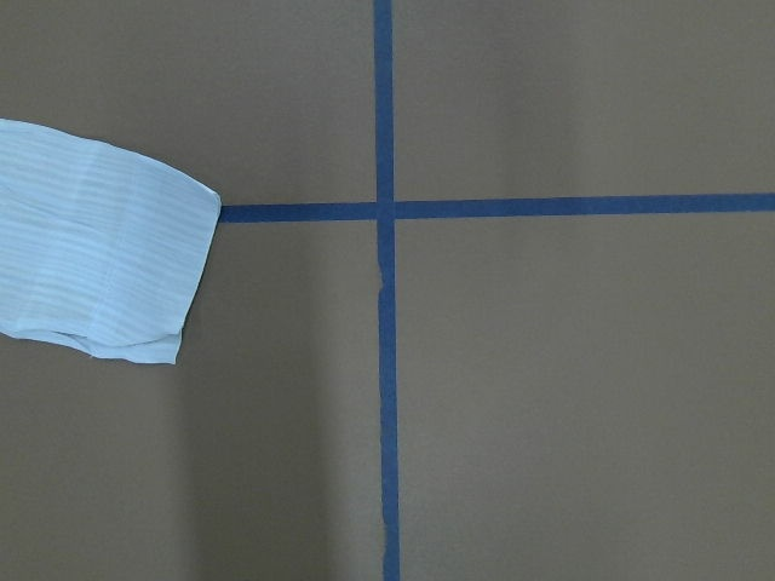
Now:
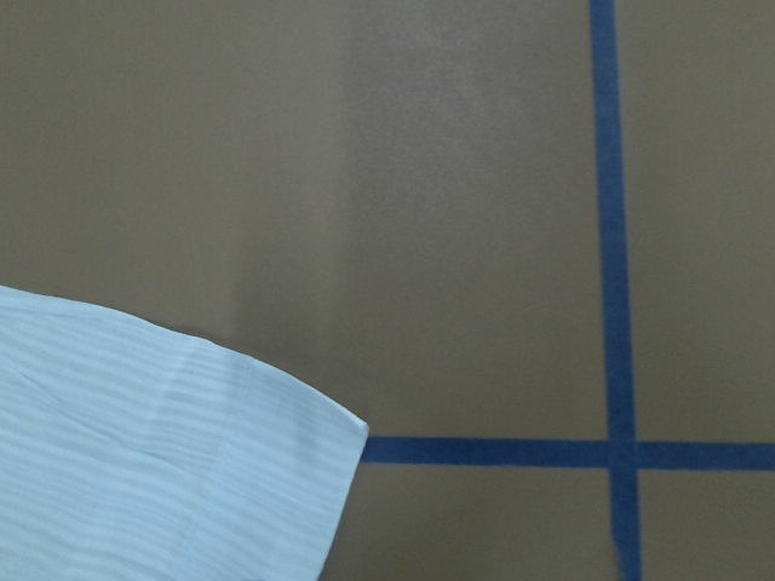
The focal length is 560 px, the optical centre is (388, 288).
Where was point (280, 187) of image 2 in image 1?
[150, 31]
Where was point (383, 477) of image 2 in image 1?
[233, 231]
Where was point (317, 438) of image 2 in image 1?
[188, 207]
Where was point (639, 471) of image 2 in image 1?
[396, 220]
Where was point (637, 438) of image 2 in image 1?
[395, 200]
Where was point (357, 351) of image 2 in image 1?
[212, 149]
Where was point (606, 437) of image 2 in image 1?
[375, 200]
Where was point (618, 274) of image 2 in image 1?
[385, 90]
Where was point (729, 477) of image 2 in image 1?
[451, 222]
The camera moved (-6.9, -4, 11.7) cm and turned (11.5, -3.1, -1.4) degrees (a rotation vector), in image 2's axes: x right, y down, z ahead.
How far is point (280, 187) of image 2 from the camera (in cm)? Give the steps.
In image 1: (150, 31)
Lens distortion: small
With the camera's turn undone = (150, 31) rotated by (-11.5, 3.1, 1.4) degrees = (204, 156)
Parallax in x = 204 - 280 = -76 px
Pixels from centre = 204 - 388 = -184 px
Depth = (focal length · move right - pixels from centre · move ahead) / parallax = (560 · (-6.9) - (-184) · 11.7) / (-76) = (-3864 - (-2152.8)) / (-76) = -1711.2 / (-76) = 22.5 cm
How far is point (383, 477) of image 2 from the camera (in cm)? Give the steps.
In image 1: (233, 231)
Lens distortion: small
With the camera's turn undone = (233, 231) rotated by (-11.5, 3.1, 1.4) degrees = (265, 340)
Parallax in y = 340 - 477 = -137 px
Pixels from centre = 340 - 288 = 52 px
Depth = (focal length · move down - pixels from centre · move ahead) / parallax = (560 · (-4) - 52 · 11.7) / (-137) = (-2240 - 608.4) / (-137) = -2848.4 / (-137) = 20.8 cm
